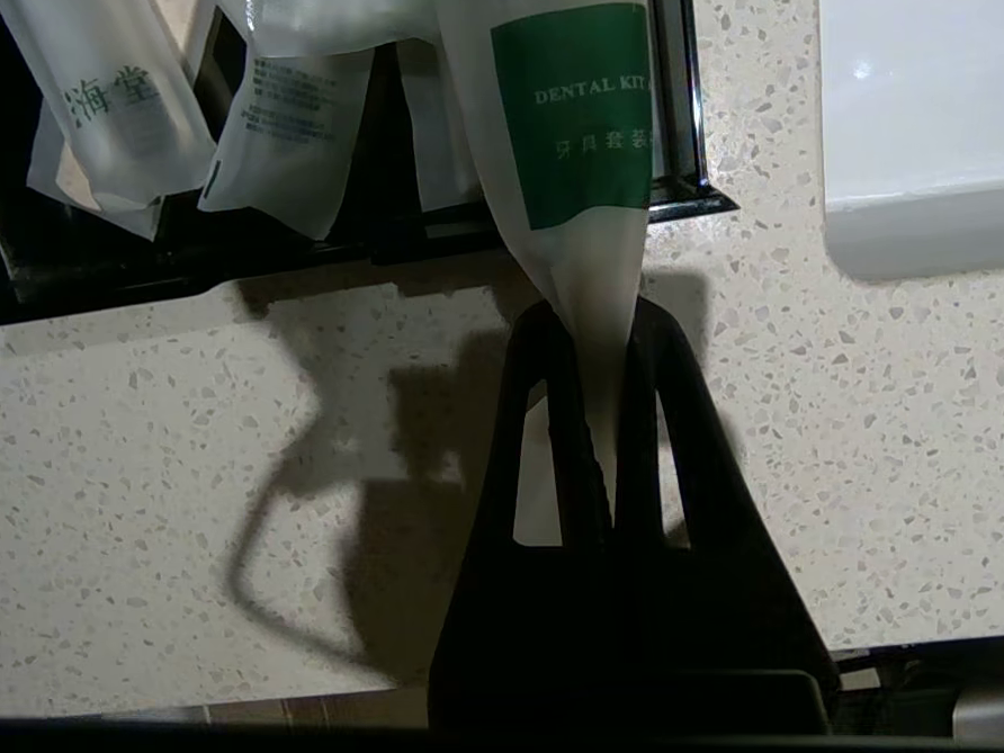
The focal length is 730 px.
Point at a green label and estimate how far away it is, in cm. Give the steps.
Position in the image: (571, 53)
Edge pixels: (566, 10), (598, 205)
Size in pixels = sqrt((598 - 566)^2 + (205 - 10)^2) = 198 px
True size ≈ 2.7 cm
Distance from the camera = focal length * true size / size in pixels = 730 * 2.7 / 198 = 10.0 cm
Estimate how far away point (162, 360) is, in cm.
23.3
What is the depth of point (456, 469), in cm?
24.0
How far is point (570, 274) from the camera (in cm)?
10.9
